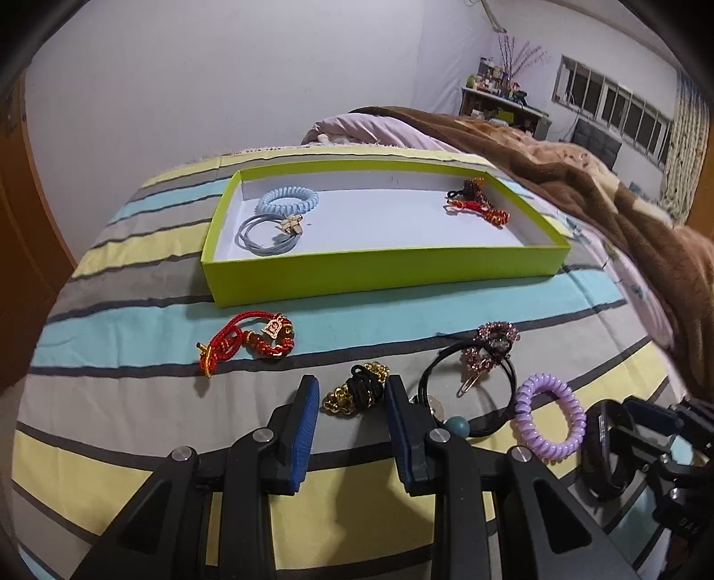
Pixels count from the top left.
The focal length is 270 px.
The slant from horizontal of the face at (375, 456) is 0°.
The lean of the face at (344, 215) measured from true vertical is 89°.
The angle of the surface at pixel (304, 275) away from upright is 3°.
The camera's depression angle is 46°.
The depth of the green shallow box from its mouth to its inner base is 3 cm.
